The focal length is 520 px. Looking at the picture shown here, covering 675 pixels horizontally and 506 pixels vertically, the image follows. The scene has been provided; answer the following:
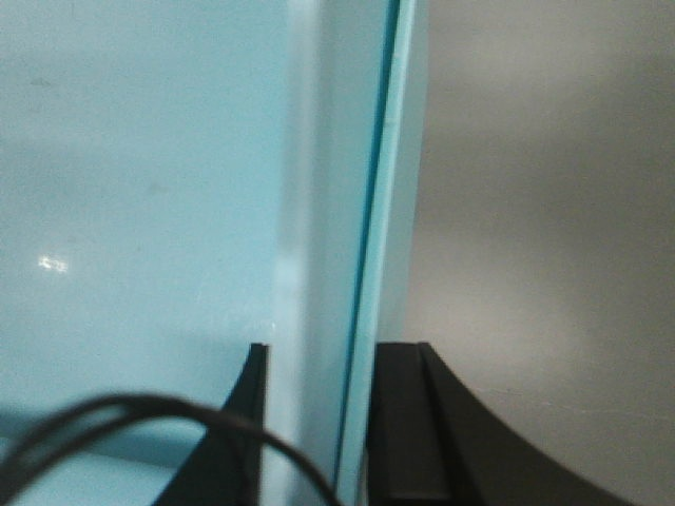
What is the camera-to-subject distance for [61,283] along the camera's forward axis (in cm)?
18.9

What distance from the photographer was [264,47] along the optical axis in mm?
174

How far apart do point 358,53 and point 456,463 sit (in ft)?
0.22

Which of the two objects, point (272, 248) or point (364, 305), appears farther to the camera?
point (272, 248)

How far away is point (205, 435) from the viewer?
3.20 inches

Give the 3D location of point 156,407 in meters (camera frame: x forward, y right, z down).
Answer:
(0.218, -0.074, 0.071)

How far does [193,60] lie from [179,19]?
16 mm

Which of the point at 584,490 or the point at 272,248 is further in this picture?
the point at 272,248

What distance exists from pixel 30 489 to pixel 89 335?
0.06 meters

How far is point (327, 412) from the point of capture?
0.09 m

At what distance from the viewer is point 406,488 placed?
78 mm

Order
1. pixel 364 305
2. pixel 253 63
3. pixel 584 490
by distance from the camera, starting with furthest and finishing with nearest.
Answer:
pixel 253 63 > pixel 364 305 > pixel 584 490

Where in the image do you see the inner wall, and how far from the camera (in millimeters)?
[138, 158], 181 millimeters

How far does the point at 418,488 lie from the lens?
0.08 m

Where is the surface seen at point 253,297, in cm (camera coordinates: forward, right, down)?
(17.7, -2.8, 2.1)

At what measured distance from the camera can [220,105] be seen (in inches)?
6.90

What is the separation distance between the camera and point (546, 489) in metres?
0.07

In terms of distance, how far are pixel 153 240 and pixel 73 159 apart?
0.147 feet
